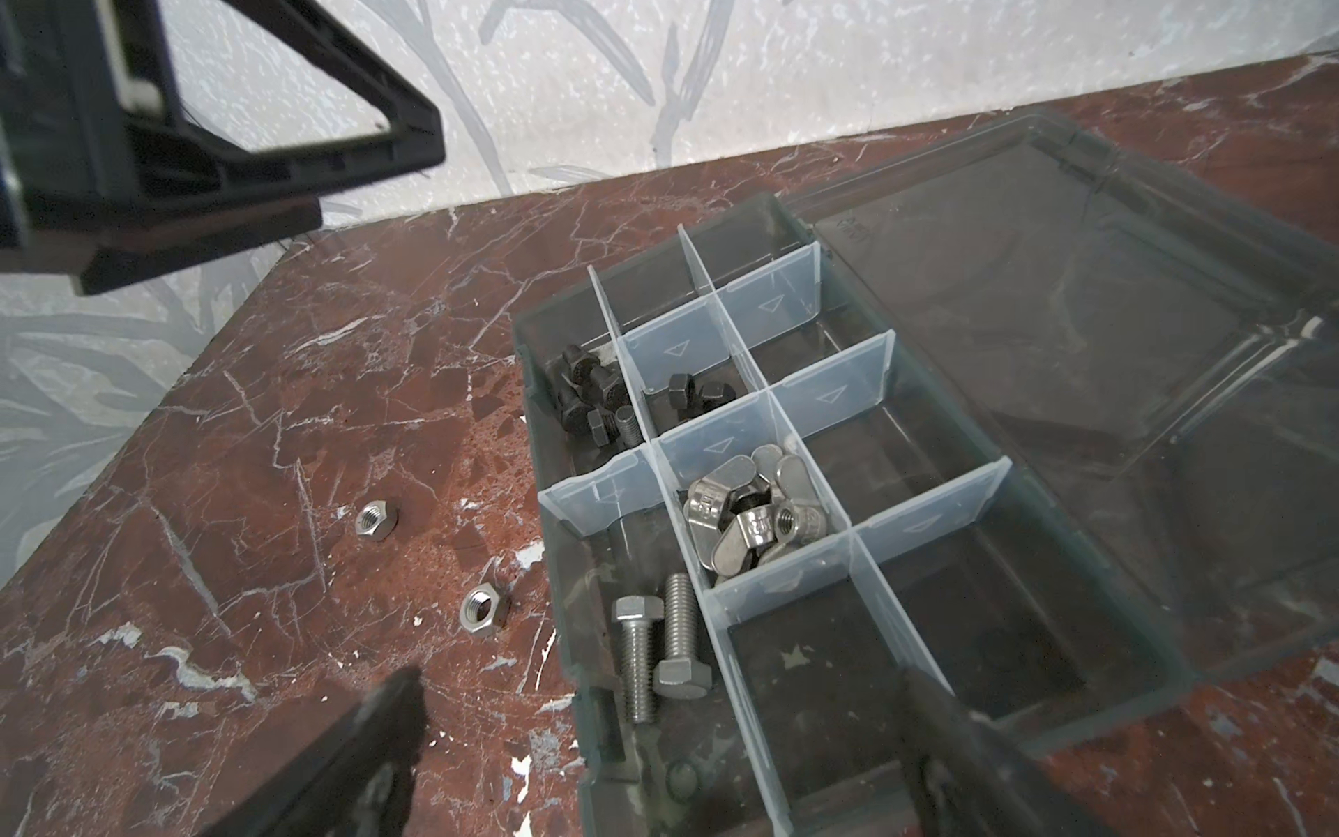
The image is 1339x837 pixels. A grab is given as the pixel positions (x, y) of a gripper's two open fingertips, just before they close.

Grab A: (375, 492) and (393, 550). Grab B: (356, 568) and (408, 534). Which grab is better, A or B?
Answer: A

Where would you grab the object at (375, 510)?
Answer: [[358, 557], [401, 493]]

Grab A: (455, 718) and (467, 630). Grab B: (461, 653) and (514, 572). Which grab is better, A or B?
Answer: B

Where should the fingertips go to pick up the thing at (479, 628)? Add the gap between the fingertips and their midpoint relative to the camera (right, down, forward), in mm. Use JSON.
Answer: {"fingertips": [[468, 656], [509, 570]], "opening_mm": 47, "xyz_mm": [-93, 102, 270]}

